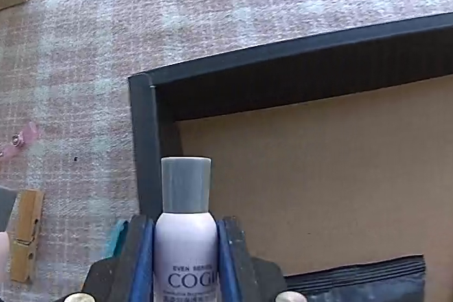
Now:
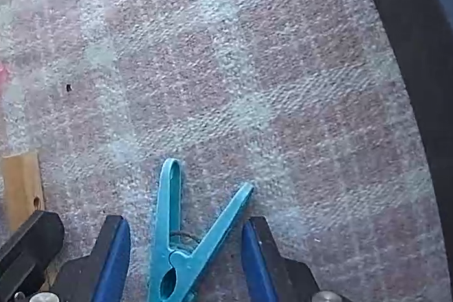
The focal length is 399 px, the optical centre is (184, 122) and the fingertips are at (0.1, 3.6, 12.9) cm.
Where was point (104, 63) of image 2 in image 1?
[100, 151]
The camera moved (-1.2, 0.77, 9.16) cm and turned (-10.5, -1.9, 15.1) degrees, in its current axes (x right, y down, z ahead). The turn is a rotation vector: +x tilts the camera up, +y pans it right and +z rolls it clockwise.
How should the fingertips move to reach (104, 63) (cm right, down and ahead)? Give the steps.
Same point in image 1: (100, 151)
Lens distortion: small
With the camera's turn undone = (100, 151) rotated by (10.5, 1.9, -15.1) degrees = (115, 98)
Disparity in y = 98 - 63 = 35 px
Pixels from centre = 98 - 122 = -24 px
Depth = (focal length * move down - pixels from centre * move ahead) / disparity = (399 * 0.77 - (-24) * 9.16) / 35 = (307.23 - (-219.84)) / 35 = 527.07 / 35 = 15.1 cm
Right of the camera = (x - centre x) * depth / focal length = (104 - 184) * 15.1 / 399 = -3.0 cm
Down from the camera = (y - centre y) * depth / focal length = (63 - 122) * 15.1 / 399 = -2.2 cm
From the fingertips = (right, down, depth) - fingertips = (-3.0, -2.2, 15.1) - (0.1, 3.6, 12.9) = (-3.1, -5.8, 2.2) cm
Between the fingers? no
